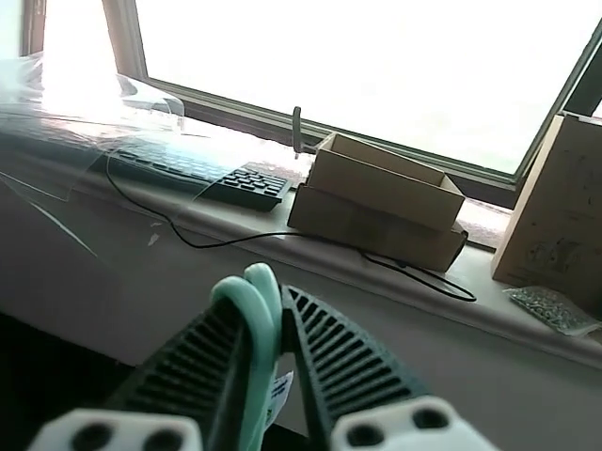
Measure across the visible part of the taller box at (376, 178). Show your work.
Physical size ≈ 15.5 cm
Endpoints: (316, 157), (459, 207)
Size in the image = sqrt((459 - 316)^2 + (207 - 157)^2) = 151 px
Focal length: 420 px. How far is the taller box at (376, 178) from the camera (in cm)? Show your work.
Distance = focal length * physical size / size in the image = 420 * 15.5 / 151 = 43.1 cm
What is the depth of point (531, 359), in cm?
42.7
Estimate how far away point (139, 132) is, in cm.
63.5
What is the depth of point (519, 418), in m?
0.451
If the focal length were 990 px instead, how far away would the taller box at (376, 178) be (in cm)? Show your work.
Distance = focal length * physical size / size in the image = 990 * 15.5 / 151 = 101.6 cm
